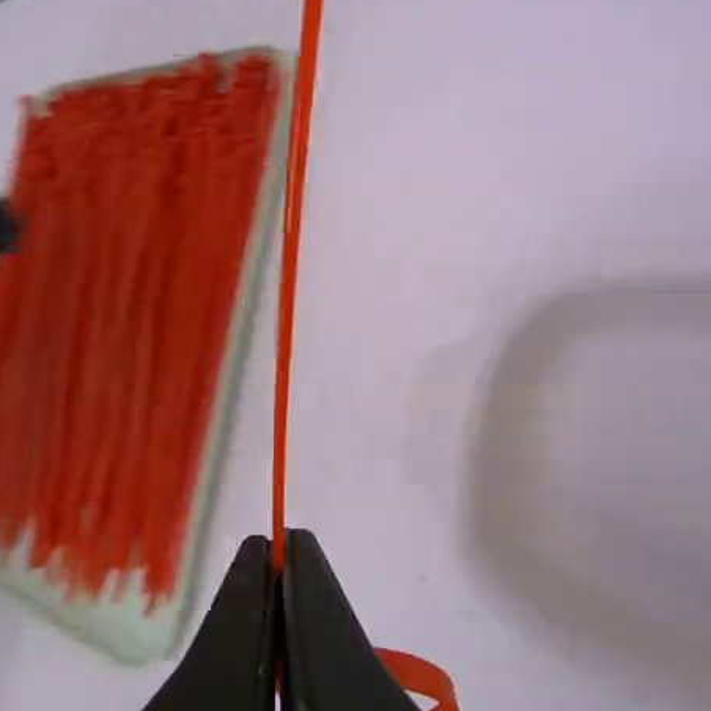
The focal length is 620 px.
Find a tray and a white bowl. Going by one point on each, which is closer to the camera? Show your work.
Tray: pixel (109, 326), depth ≈ 40.2 cm
White bowl: pixel (653, 458), depth ≈ 23.5 cm
Comparison: 23.5 < 40.2
Answer: white bowl
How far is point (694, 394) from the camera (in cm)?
23.2
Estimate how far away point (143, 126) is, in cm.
41.9
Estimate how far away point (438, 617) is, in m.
0.27
